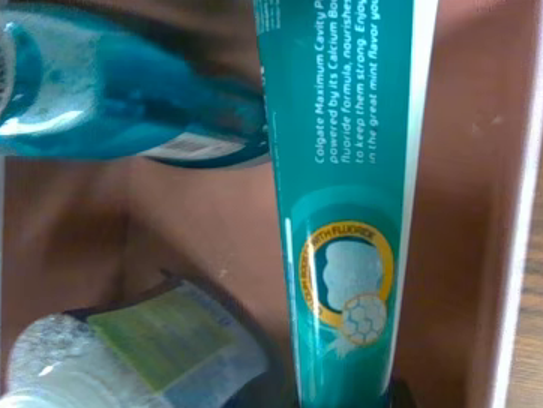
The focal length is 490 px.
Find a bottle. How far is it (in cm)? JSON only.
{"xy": [26, 78], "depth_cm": 11.4}
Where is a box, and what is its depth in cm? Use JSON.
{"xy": [83, 225], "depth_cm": 23.8}
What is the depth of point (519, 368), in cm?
22.6
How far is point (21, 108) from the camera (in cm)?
11.5
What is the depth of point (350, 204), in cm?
6.4
